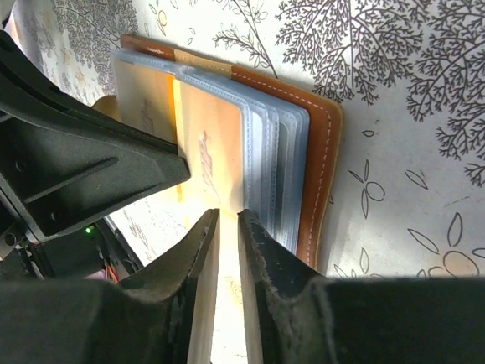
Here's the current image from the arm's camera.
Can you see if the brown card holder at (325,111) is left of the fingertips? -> No.
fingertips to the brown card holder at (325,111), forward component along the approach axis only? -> 0.008 m.
